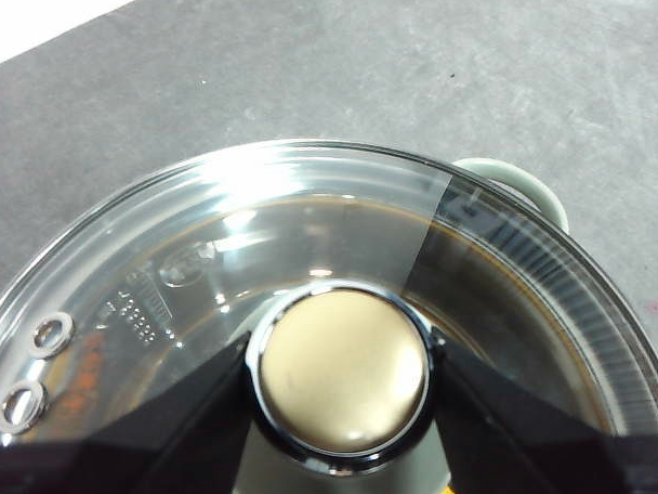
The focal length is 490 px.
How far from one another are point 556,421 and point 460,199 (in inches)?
5.88

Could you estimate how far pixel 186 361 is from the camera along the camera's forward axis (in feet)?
0.730

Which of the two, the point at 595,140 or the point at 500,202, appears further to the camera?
the point at 595,140

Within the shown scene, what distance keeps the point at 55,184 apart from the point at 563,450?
0.400m

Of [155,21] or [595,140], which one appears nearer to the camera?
[595,140]

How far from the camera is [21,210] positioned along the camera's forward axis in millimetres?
365

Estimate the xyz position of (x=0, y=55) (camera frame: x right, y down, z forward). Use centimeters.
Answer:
(-28.9, -16.9, 44.0)

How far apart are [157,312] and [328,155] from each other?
0.103 m

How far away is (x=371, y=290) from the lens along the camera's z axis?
4.44 inches

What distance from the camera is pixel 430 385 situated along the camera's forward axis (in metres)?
0.112

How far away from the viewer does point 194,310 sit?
0.222 m

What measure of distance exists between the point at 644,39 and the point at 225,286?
52.6 cm

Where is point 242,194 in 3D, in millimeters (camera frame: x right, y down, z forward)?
(-39, -24, 224)

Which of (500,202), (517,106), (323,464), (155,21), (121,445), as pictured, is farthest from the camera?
(155,21)

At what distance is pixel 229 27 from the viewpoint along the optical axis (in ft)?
1.599

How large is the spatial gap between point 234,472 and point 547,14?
57.2cm

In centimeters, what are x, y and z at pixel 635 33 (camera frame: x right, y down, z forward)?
(32.4, -22.6, 51.3)

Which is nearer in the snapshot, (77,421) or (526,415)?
(526,415)

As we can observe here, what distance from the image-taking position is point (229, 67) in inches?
17.94

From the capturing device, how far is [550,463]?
0.067m

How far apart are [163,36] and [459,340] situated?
405 mm

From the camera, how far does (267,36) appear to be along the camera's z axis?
0.483m

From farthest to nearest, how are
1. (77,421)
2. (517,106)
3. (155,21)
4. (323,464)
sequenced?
(155,21) → (517,106) → (77,421) → (323,464)
